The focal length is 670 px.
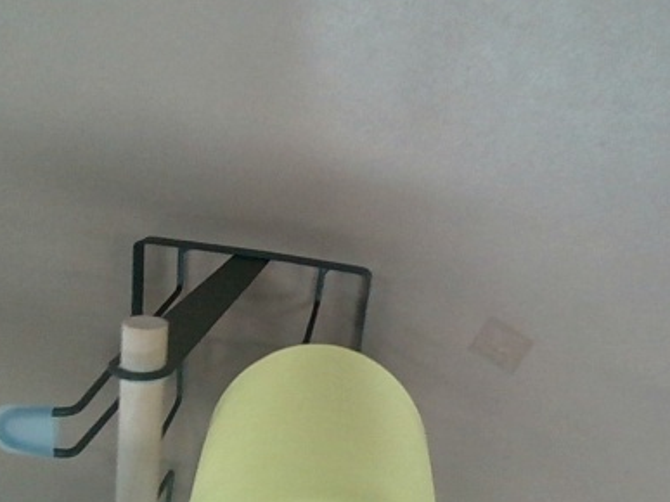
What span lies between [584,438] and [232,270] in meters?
0.223

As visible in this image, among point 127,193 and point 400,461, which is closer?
point 400,461

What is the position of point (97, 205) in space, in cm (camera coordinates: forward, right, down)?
(38.0, -13.1, -2.5)

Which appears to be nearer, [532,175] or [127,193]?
[532,175]

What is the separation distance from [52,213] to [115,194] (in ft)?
0.128

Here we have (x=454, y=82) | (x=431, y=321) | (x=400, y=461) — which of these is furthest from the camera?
(x=431, y=321)

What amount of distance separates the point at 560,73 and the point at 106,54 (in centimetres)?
23.3

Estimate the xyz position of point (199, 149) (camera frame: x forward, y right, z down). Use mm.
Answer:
(368, -72, -53)

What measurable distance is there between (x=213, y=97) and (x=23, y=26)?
106 millimetres

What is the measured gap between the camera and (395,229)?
36.5 cm

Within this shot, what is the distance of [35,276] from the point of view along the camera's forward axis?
39.2cm

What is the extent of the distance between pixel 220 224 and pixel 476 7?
0.567 feet

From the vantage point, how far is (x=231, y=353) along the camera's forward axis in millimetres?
389

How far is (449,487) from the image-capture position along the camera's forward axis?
39.1cm

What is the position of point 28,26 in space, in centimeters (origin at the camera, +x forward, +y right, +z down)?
(36.6, -15.9, -11.6)

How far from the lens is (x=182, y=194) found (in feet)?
1.226

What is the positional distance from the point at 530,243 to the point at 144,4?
23.5 cm

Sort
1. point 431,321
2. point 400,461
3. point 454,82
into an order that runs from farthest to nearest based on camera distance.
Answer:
1. point 431,321
2. point 454,82
3. point 400,461

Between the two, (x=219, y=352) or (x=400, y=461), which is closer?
(x=400, y=461)

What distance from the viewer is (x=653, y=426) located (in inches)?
14.56

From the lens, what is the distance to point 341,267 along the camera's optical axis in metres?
0.367

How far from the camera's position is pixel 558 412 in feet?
1.228

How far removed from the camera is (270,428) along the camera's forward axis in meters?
0.161
